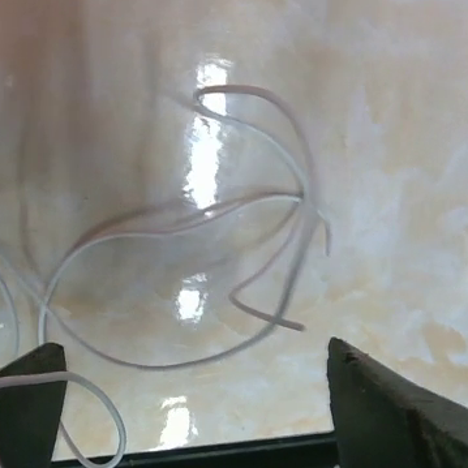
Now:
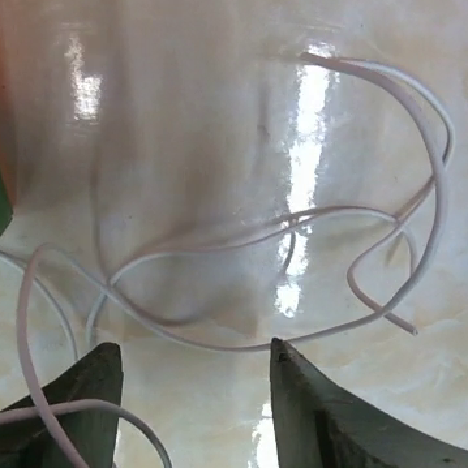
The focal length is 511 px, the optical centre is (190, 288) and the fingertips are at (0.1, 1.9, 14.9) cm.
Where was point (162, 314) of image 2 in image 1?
[110, 292]
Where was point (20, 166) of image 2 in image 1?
out of view
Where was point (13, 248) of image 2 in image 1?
out of view
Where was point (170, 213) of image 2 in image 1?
[113, 199]
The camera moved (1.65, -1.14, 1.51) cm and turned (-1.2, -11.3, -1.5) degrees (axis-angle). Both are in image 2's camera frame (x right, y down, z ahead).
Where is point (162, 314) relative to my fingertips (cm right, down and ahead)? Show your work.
In image 1: (110, 292)
Lens distortion: small
Corrected for the turn = (110, 292) rotated by (1.2, 11.3, 1.5) degrees = (211, 281)
Shift in x = 211 - 162 = 49 px
Pixels from centre = 211 - 190 = 21 px
Depth = (focal length * move right - pixels from centre * move ahead) / shift = (511 * 1.65 - 21 * 1.51) / 49 = (843.15 - 31.71) / 49 = 811.44 / 49 = 16.6 cm
Right of the camera = (x - centre x) * depth / focal length = (162 - 190) * 16.6 / 511 = -0.9 cm
Down from the camera = (y - centre y) * depth / focal length = (314 - 288) * 16.6 / 511 = 0.8 cm
From the fingertips = (right, down, depth) - fingertips = (-0.9, 0.8, 16.6) - (0.1, 1.9, 14.9) = (-1.0, -1.1, 1.7) cm
Would closing now pinch that exact spot? no
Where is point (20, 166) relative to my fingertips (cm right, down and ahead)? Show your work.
In image 1: out of view, so can't triangulate
Depth: about 13.6 cm
Right of the camera = (x - centre x) * depth / focal length = (20 - 190) * 13.6 / 511 = -4.5 cm
Down from the camera = (y - centre y) * depth / focal length = (166 - 288) * 13.6 / 511 = -3.2 cm
From the fingertips = (right, down, depth) - fingertips = (-4.5, -3.2, 13.6) - (0.1, 1.9, 14.9) = (-4.6, -5.1, -1.3) cm
Would closing now pinch that exact spot? no
